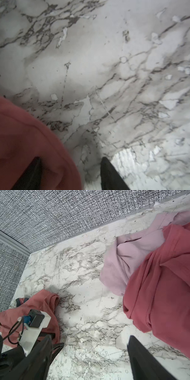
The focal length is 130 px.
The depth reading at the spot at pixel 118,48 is ninety-nine millimetres.
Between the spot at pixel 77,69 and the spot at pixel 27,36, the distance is forty-six millimetres.
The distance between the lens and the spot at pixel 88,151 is one hundred one millimetres.
